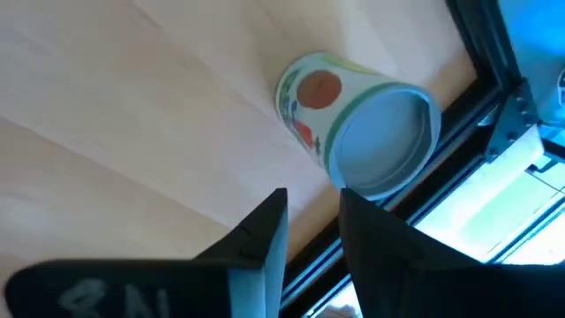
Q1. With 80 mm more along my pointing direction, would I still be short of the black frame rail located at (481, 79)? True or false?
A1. True

